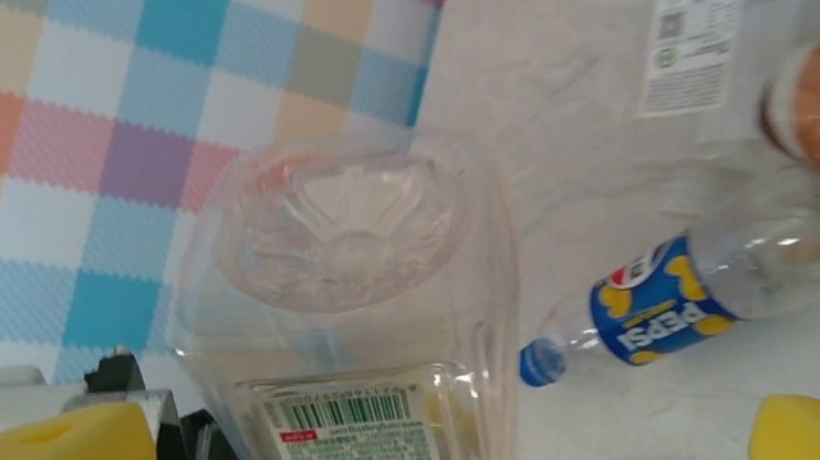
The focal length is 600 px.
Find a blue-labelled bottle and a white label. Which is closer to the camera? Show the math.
Blue-labelled bottle: pixel (780, 243), depth ≈ 26.8 cm
White label: pixel (696, 11), depth ≈ 34.7 cm
Compare the depths: 26.8 < 34.7
Closer: blue-labelled bottle
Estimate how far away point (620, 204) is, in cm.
43.6
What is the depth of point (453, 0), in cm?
75.9
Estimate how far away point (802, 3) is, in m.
0.345
